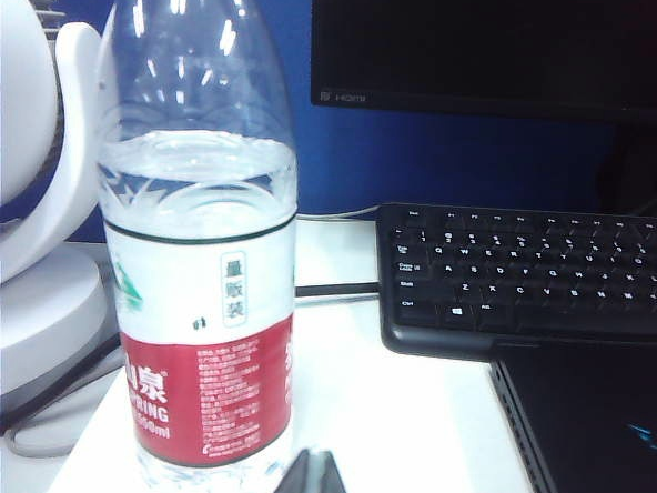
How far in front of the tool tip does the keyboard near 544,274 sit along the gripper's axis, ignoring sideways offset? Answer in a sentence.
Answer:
Along where the gripper points, the separation between its tips and the keyboard near 544,274 is 9.7 inches.
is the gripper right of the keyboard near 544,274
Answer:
no
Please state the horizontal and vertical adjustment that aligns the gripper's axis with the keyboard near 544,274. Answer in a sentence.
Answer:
The alignment correction needed for the keyboard near 544,274 in the tool frame is 5.3 inches right and 4.3 inches down.
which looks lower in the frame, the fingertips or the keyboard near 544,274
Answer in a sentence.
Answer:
In the frame, the fingertips appear lower than the keyboard near 544,274.
